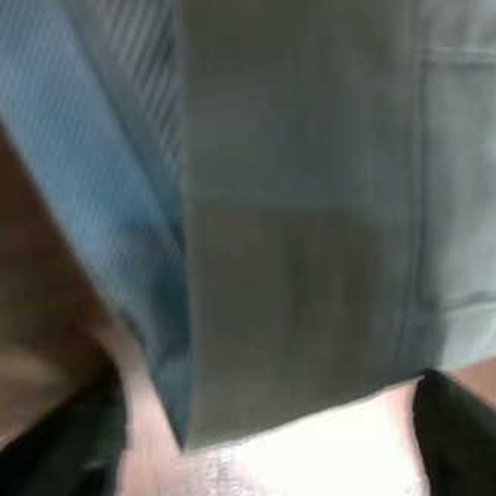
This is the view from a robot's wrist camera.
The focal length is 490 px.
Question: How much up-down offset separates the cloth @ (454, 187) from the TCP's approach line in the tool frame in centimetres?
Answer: Up: 3.6 cm.

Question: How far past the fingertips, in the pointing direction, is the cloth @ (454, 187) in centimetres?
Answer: 2.0 cm.

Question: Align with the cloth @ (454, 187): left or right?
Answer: Right.

